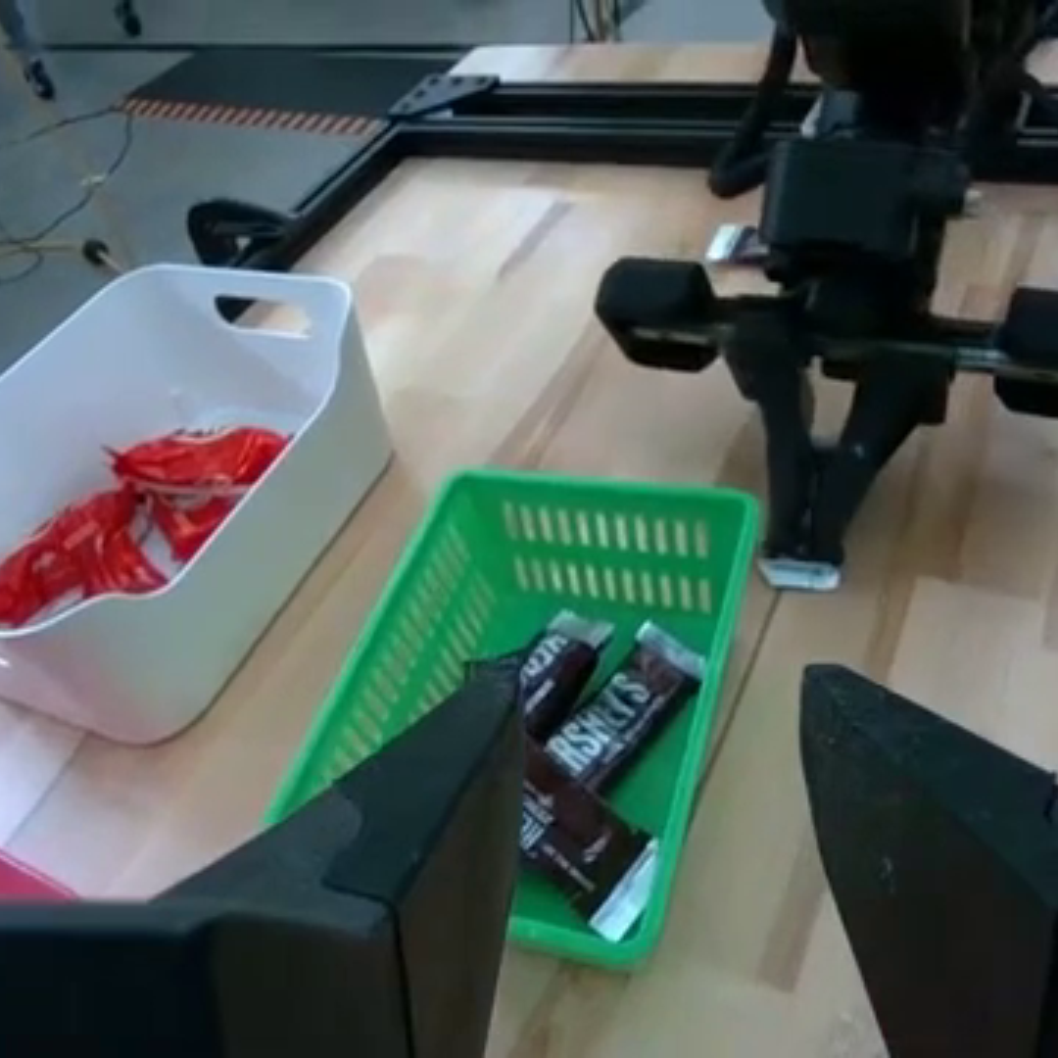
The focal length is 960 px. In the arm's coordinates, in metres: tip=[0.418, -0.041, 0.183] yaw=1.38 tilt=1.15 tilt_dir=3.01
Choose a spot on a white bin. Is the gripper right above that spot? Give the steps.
White bin: at (265, 371)
Going straight down, the gripper lands: below the image
Error right in the image ≈ -0.184 m
Error up in the image ≈ 0.317 m
Image right, in the arm's axes = (cos(yaw), sin(yaw)) = (cos(1.38), sin(1.38)) = (0.190, 0.982)
Image up, in the arm's axes = (-sin(yaw), cos(yaw)) = (-0.982, 0.190)
Move = error right × image right + error up × image up = -0.184 × (0.190, 0.982) + 0.317 × (-0.982, 0.190) = (-0.346, -0.120) m
Goal = tip + move = (0.418, -0.041) + (-0.346, -0.120) = (0.072, -0.161) m
Distance to move = √((-0.346)² + (-0.120)²) = 0.366 m
Lined up (within 0.02 m)? 0.366 ≥ 0.02, so no
